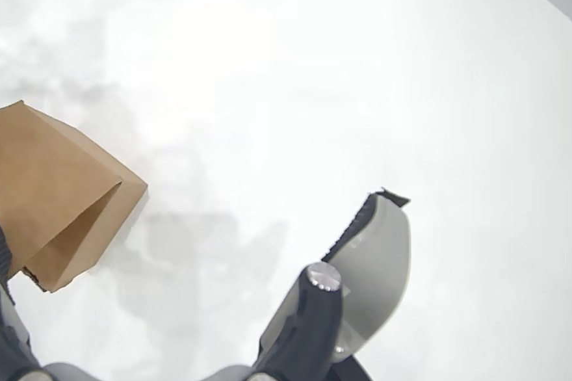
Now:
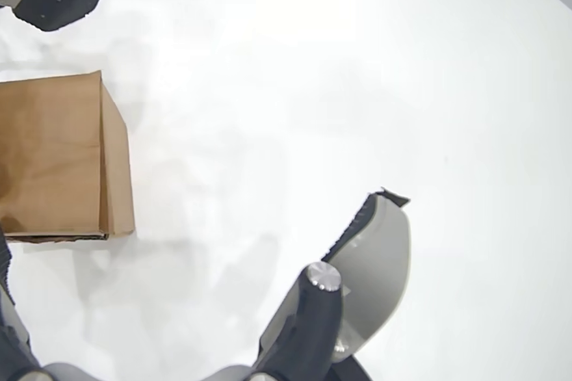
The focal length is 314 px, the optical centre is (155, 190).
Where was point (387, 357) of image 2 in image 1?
hidden
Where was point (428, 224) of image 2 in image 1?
hidden
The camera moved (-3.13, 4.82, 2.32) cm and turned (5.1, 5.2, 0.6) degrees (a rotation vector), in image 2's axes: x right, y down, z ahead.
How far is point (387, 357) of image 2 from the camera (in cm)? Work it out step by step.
Match in image 1: hidden, so can't triangulate
Estimated depth ~ 20.5 cm
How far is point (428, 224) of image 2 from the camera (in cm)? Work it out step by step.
Match in image 1: hidden, so can't triangulate
Estimated depth ~ 21.1 cm
